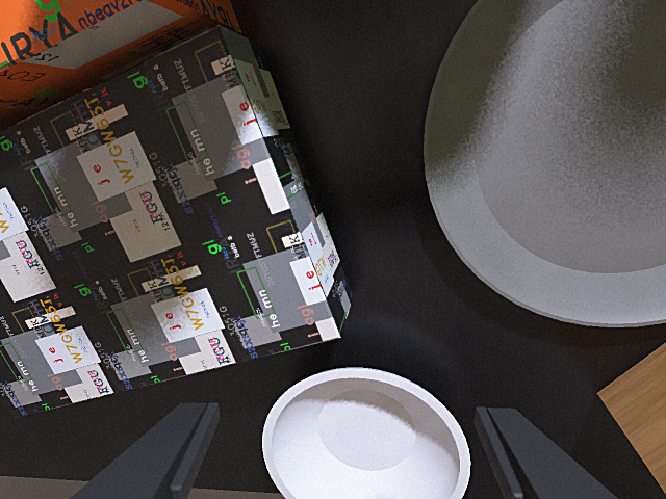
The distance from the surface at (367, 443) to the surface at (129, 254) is 13.9 centimeters.
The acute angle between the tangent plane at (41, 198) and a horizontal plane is 0°.
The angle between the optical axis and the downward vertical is 20°.
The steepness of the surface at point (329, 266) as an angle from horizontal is 90°.
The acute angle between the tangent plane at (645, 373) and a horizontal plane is 90°.
